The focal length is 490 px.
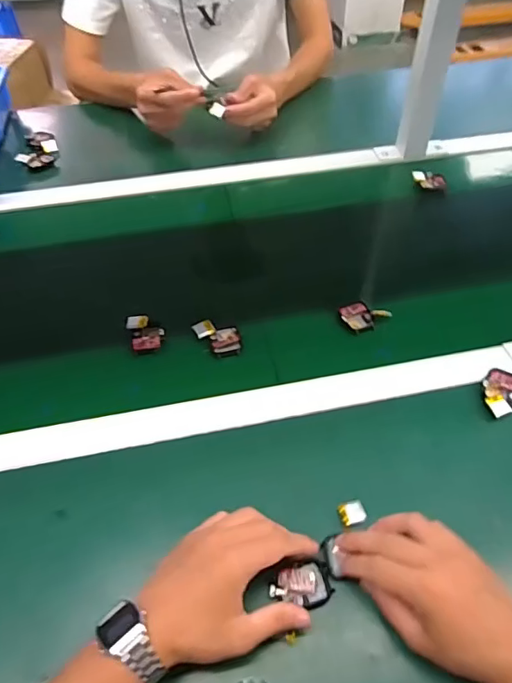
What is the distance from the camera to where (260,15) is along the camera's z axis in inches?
37.08

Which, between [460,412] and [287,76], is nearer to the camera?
[460,412]

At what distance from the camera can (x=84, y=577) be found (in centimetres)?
42.8

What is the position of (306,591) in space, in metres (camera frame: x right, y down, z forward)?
(0.041, 0.201, 0.385)

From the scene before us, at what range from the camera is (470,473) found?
0.472 metres

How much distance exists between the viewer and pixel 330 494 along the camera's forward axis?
48.3 cm

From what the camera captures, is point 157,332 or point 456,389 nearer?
point 456,389

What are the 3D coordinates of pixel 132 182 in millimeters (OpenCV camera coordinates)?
(-206, -264, 836)

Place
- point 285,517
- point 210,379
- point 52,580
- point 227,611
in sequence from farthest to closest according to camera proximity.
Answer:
1. point 210,379
2. point 285,517
3. point 52,580
4. point 227,611

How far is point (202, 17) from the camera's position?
0.940 m

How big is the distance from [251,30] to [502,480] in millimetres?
909

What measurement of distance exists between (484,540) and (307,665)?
0.665ft

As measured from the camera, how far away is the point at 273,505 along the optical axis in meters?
0.480

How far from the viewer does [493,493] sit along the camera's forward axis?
46.5 centimetres

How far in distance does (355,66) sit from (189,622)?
2.733m

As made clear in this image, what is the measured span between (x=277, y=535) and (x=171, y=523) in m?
0.132

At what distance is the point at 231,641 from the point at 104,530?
170 millimetres

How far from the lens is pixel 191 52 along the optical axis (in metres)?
0.977

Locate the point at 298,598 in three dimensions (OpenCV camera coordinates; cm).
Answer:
(3.5, 20.8, 38.5)

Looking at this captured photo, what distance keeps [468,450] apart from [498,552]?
0.316 feet

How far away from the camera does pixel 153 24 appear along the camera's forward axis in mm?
953

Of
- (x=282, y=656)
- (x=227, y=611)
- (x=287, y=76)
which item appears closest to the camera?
(x=227, y=611)

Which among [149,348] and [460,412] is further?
[149,348]
